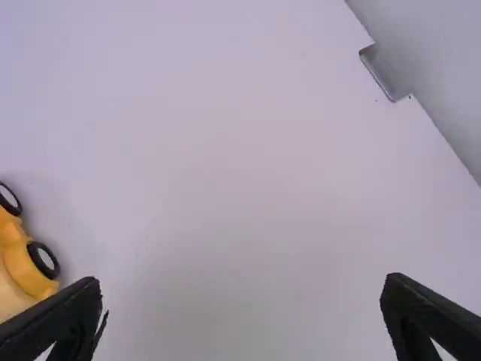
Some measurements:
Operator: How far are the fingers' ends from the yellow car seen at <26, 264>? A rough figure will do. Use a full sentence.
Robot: The yellow car seen at <26, 264> is located 0.14 m from the end effector's fingertips.
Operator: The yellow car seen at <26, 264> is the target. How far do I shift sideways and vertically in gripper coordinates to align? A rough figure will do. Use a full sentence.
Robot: Aligning the claw with the yellow car seen at <26, 264> in the gripper's frame takes 0.12 m to the left and 0.04 m down.
